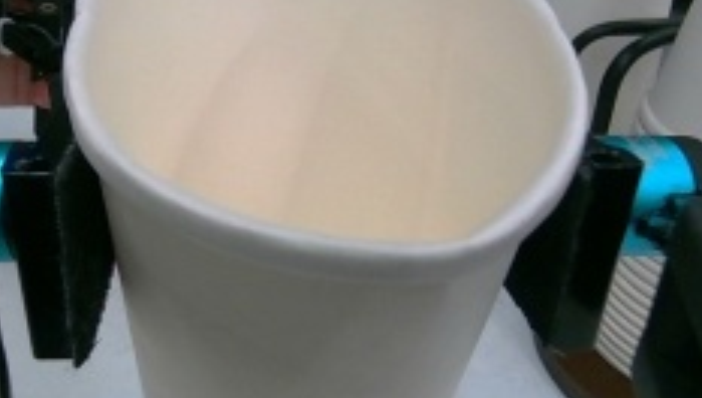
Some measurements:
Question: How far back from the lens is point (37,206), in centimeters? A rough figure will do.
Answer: Approx. 7 cm.

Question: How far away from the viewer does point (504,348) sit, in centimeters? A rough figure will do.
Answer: Approx. 30 cm.

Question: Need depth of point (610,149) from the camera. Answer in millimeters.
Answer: Approx. 86 mm.

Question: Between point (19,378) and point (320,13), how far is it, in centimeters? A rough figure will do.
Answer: Approx. 23 cm.

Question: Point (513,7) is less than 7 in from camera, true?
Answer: Yes.

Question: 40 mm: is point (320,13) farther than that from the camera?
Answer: Yes.

